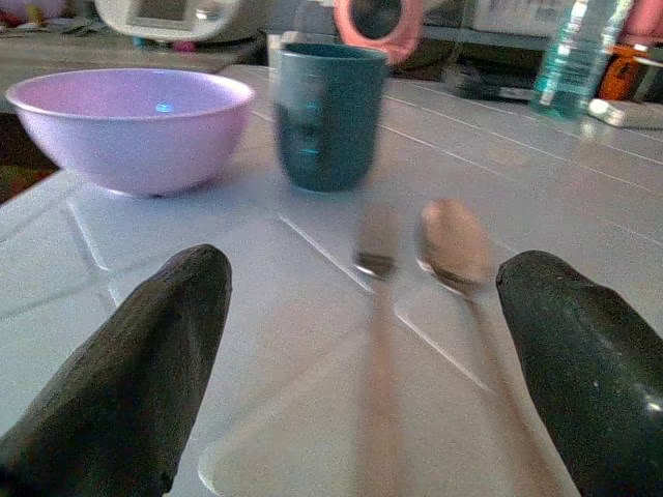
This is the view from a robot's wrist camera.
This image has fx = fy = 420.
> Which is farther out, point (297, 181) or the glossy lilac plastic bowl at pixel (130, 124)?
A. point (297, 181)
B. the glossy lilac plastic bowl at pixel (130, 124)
A. point (297, 181)
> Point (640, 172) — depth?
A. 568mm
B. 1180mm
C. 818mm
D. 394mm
D. 394mm
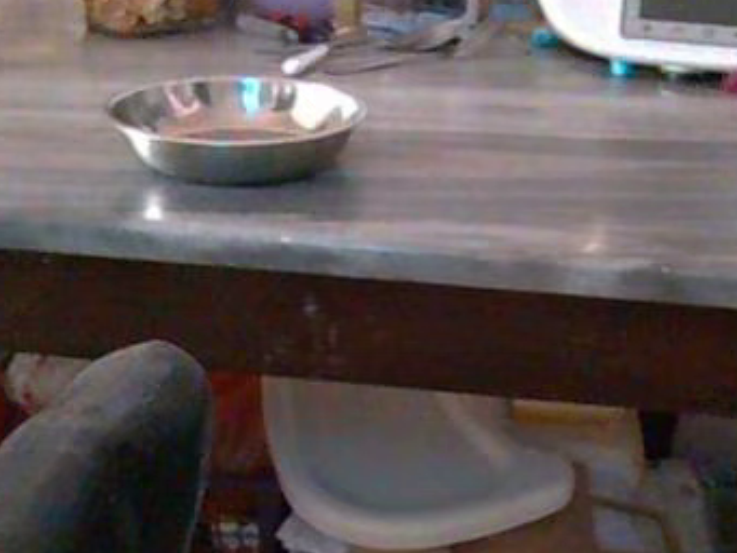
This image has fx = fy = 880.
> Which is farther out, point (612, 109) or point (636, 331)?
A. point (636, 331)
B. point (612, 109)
B. point (612, 109)
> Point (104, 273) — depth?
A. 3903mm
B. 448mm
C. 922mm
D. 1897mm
B. 448mm
